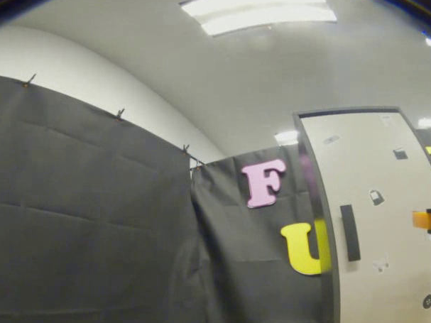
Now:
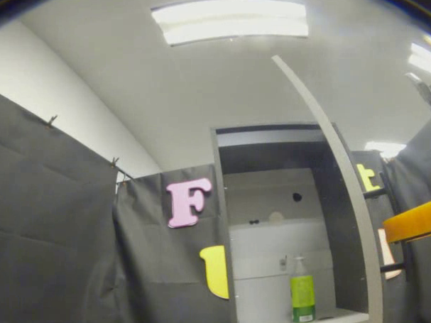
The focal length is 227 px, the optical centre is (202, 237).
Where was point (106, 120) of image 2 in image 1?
[164, 110]
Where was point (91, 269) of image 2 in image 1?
[178, 251]
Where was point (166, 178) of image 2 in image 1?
[239, 161]
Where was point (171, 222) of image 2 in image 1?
[250, 203]
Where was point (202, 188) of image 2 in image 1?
[277, 169]
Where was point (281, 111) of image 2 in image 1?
[333, 91]
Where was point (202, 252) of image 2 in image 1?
[283, 230]
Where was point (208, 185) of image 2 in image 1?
[282, 166]
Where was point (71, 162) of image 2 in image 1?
[146, 151]
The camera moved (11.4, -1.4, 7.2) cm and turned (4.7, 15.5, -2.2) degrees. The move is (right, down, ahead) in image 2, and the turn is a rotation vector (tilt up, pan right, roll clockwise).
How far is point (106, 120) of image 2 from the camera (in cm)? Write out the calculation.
Same point in image 1: (164, 110)
Lens distortion: too large to triangulate
Estimated depth ≈ 210.8 cm
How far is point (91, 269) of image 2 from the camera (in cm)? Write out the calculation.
Same point in image 1: (178, 251)
Lens distortion: too large to triangulate
Estimated depth ≈ 108.0 cm
